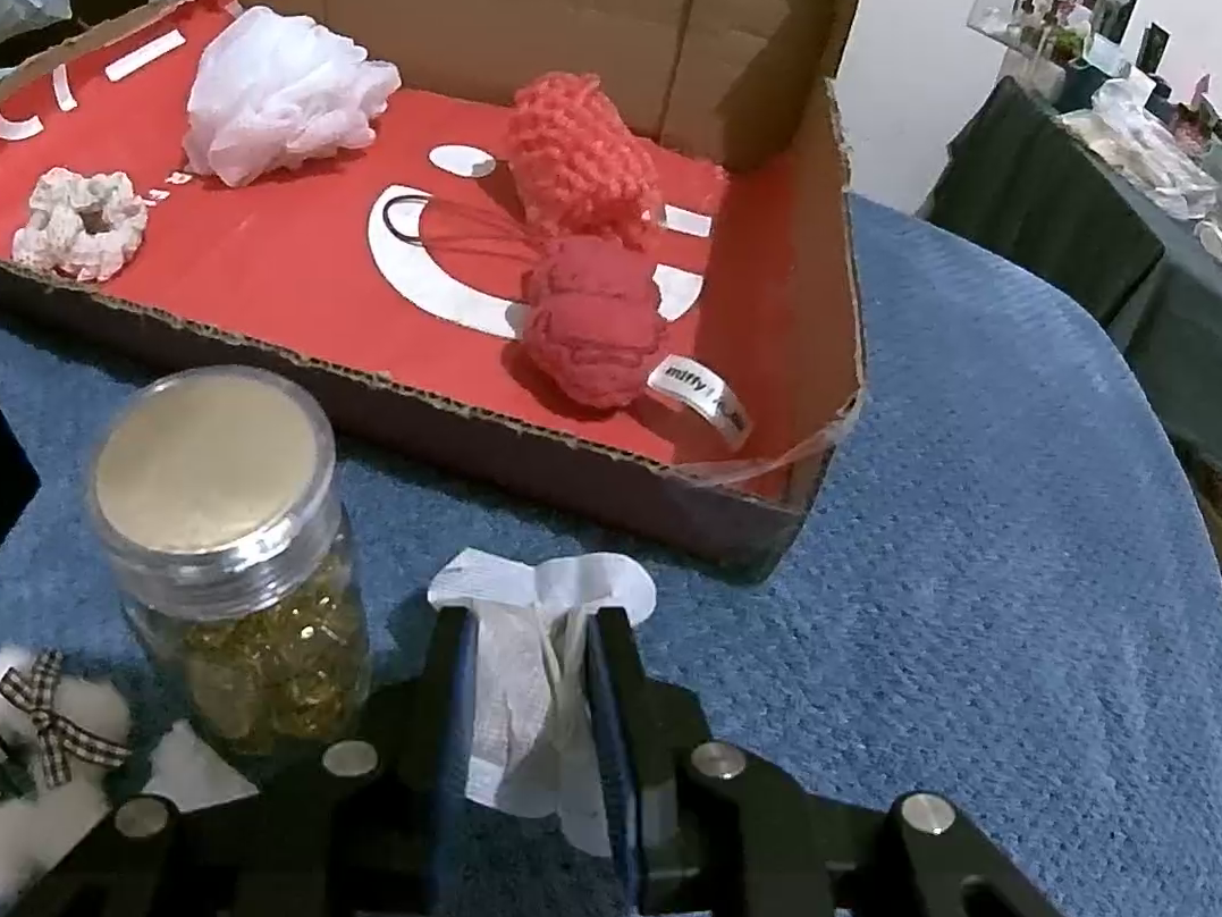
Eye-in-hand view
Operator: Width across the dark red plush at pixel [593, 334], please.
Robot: 40 mm
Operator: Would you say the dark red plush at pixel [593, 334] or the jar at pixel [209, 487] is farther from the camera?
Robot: the dark red plush
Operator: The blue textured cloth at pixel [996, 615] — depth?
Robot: 182 mm
